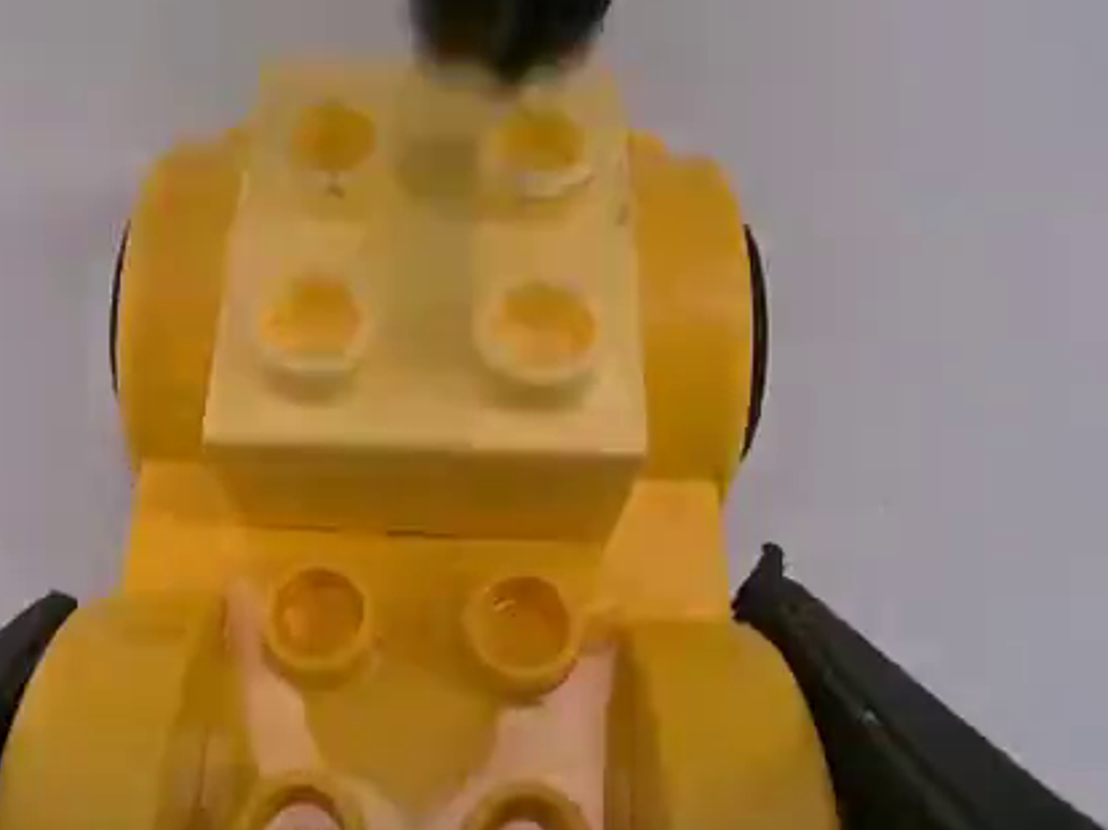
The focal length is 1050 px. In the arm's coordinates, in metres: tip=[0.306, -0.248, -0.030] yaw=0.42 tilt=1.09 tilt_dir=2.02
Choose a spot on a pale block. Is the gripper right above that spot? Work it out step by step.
Pale block: pixel (431, 415)
Where the gripper would land: (415, 644)
Error right in the image ≈ 0.003 m
Error up in the image ≈ 0.007 m
Image right, in the arm's axes = (cos(yaw), sin(yaw)) = (cos(0.42), sin(0.42)) = (0.913, 0.408)
Image up, in the arm's axes = (-sin(yaw), cos(yaw)) = (-0.408, 0.913)
Move = error right × image right + error up × image up = 0.003 × (0.913, 0.408) + 0.007 × (-0.408, 0.913) = (0.000, 0.008) m
New position = tip + move = (0.306, -0.248) + (0.000, 0.008) = (0.306, -0.240) m
Distance to move = √(0.000² + 0.008²) = 0.008 m
Lined up (within 0.02 m)? 0.008 < 0.02, so yes
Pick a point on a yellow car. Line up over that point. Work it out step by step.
Yellow car: pixel (425, 532)
Where the gripper would land: (415, 644)
Error right in the image ≈ 0.002 m
Error up in the image ≈ 0.005 m
Image right, in the arm's axes = (cos(yaw), sin(yaw)) = (cos(0.42), sin(0.42)) = (0.913, 0.408)
Image up, in the arm's axes = (-sin(yaw), cos(yaw)) = (-0.408, 0.913)
Move = error right × image right + error up × image up = 0.002 × (0.913, 0.408) + 0.005 × (-0.408, 0.913) = (0.000, 0.005) m
New position = tip + move = (0.306, -0.248) + (0.000, 0.005) = (0.306, -0.243) m
Distance to move = √(0.000² + 0.005²) = 0.005 m
Already lined up (within 0.02 m)? 0.005 < 0.02, so yes
